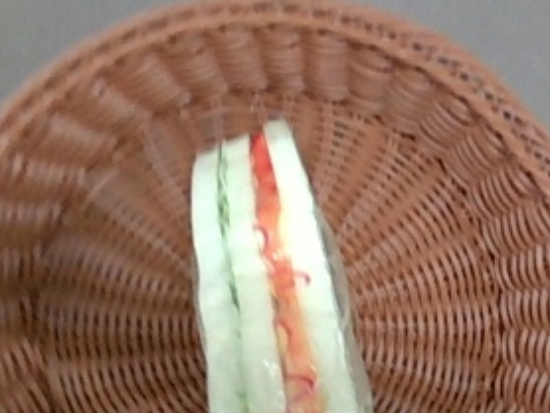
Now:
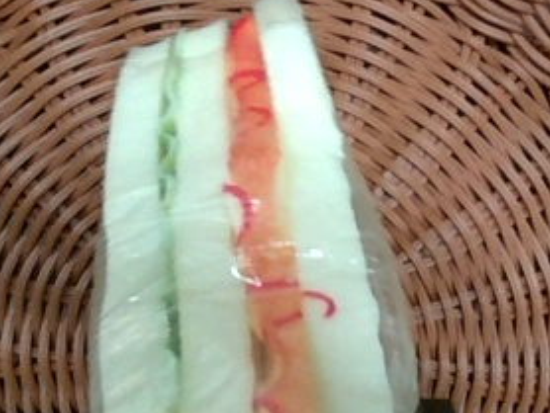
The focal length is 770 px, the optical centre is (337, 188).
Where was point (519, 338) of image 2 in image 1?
[433, 306]
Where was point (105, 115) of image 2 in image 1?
[186, 192]
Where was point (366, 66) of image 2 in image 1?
[332, 153]
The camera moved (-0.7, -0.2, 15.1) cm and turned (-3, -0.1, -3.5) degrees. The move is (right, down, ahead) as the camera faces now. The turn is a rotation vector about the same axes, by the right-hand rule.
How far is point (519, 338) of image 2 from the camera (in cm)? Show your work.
Match in image 1: (433, 306)
Lens distortion: small
With the camera's turn undone = (433, 306) rotated by (3, 0.1, 3.5) degrees = (428, 271)
Shift in x = 428 − 519 = -91 px
Pixels from centre = 428 − 337 = 91 px
Depth = (focal length × move right − pixels from centre × move ahead) ÷ shift = (770 × (-0.7) − 91 × 15.1) ÷ (-91) = (-539 − 1374.1) ÷ (-91) = -1913.1 ÷ (-91) = 21.0 cm
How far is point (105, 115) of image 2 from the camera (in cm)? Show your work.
Match in image 1: (186, 192)
Lens distortion: small
With the camera's turn undone = (186, 192) rotated by (3, 0.1, 3.5) degrees = (188, 142)
Shift in x = 188 − 105 = 83 px
Pixels from centre = 188 − 337 = -149 px
Depth = (focal length × move right − pixels from centre × move ahead) ÷ shift = (770 × (-0.7) − (-149) × 15.1) ÷ 83 = (-539 − (-2249.9)) ÷ 83 = 1710.9 ÷ 83 = 20.6 cm
